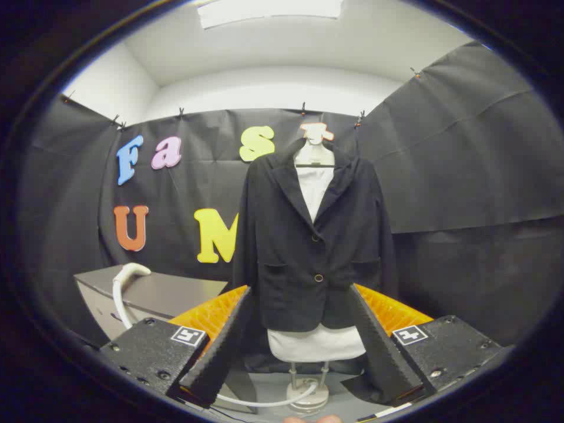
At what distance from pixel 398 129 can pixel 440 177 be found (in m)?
0.333

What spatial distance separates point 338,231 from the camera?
1.625ft

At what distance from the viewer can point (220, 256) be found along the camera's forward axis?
0.869 metres

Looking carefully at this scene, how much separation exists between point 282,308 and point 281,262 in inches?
6.03

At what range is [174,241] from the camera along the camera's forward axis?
2.751 feet

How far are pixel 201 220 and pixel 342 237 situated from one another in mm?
676

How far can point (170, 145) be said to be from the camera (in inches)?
34.13

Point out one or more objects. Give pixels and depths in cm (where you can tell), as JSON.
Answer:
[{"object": "bright rectangular light panel", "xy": [271, 10]}, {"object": "grey counter", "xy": [168, 291]}, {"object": "floor", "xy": [268, 388]}, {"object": "wall", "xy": [274, 94], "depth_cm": 102.3}]

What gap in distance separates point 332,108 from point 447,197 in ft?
3.268

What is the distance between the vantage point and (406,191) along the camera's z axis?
0.592 meters

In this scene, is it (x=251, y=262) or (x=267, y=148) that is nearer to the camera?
(x=251, y=262)

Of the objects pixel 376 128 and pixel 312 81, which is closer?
pixel 376 128

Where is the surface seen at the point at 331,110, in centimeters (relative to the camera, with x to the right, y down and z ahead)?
(30.0, -75.9, 104.0)

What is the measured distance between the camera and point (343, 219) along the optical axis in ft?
1.642

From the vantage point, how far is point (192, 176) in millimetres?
876

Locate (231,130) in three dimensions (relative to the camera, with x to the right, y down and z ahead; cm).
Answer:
(-28.7, -50.3, 91.5)

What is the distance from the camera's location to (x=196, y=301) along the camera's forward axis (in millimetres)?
432

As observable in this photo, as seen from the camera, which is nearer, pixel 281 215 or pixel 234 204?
pixel 281 215
